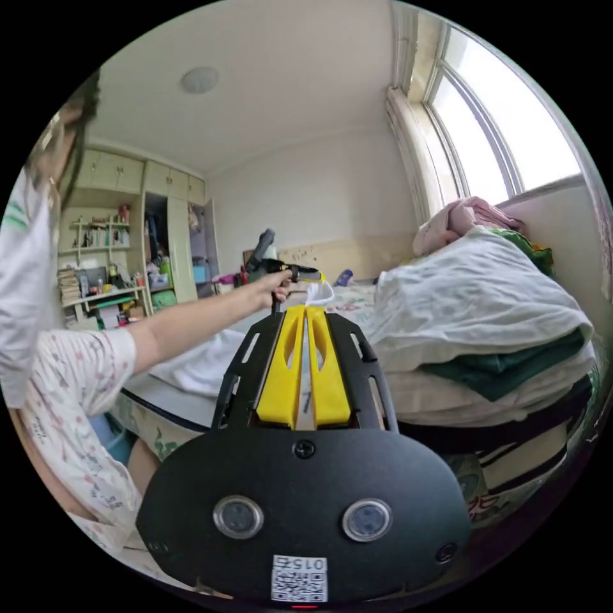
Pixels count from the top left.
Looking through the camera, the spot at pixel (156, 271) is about 3.73 m away.
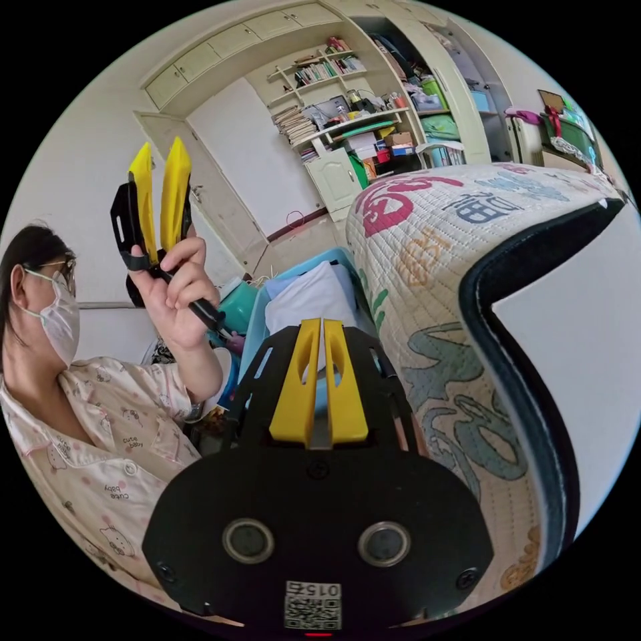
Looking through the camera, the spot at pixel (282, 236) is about 4.20 m away.
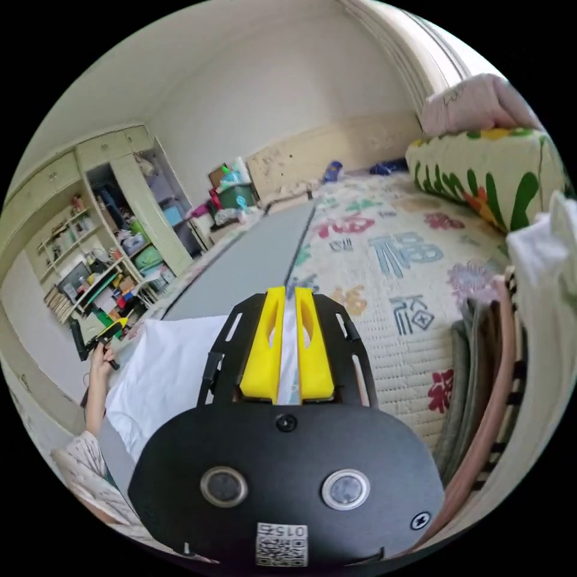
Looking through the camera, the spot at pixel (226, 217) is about 3.09 m away.
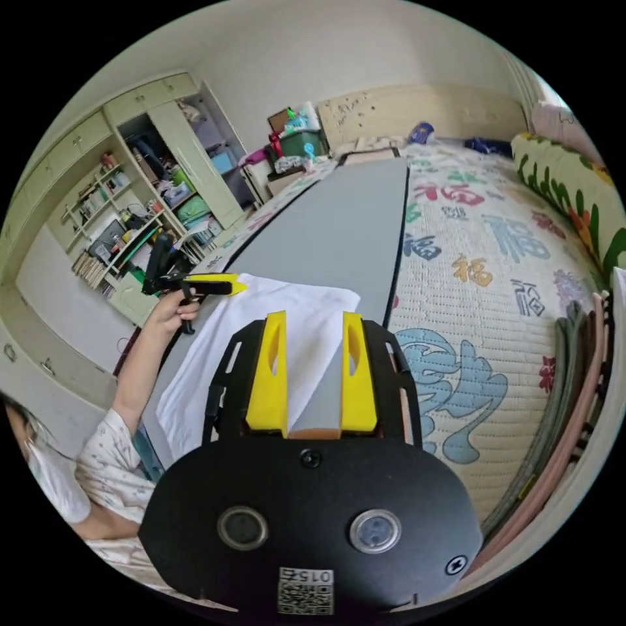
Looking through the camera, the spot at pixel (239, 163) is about 2.94 m away.
